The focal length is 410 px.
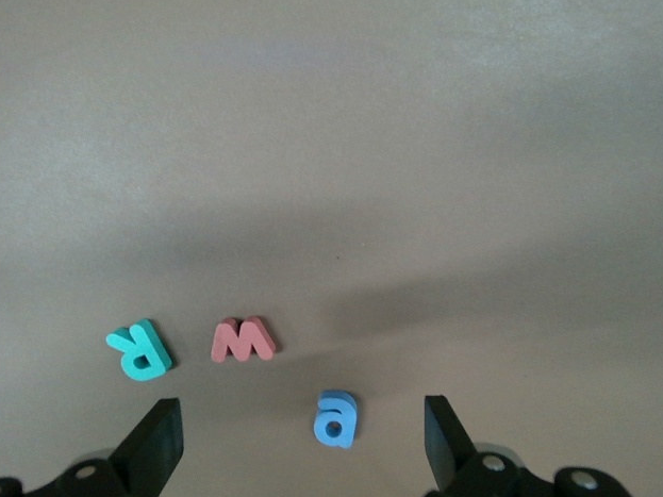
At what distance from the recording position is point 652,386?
0.737 feet

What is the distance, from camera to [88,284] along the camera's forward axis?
234 mm

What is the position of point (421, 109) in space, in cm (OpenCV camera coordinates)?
(4.3, -6.7, 19.8)

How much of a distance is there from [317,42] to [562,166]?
0.132 metres

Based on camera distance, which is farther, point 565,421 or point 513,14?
point 565,421

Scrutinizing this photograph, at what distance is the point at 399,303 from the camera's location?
0.733 ft

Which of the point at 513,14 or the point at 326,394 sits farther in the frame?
the point at 326,394

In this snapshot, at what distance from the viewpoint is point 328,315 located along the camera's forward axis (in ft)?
0.749

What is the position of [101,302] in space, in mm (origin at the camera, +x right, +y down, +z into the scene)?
(-133, 31, 237)

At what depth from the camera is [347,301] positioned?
225 millimetres

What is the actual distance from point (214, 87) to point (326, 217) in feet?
0.277

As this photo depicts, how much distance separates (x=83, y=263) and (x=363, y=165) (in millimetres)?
166

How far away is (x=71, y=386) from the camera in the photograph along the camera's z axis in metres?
0.253

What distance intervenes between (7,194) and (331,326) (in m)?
0.192

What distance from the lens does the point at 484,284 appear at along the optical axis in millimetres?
217

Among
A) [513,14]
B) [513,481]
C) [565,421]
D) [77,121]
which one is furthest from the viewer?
[565,421]

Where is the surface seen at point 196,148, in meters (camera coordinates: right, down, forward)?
(-0.069, -0.051, 0.211)

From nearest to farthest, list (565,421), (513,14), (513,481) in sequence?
(513,481), (513,14), (565,421)

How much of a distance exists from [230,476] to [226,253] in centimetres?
15.0

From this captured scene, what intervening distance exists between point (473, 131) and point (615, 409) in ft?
0.579

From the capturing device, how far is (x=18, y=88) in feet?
0.688

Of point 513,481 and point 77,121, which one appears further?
point 77,121

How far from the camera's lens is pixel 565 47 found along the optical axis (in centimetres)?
18.6
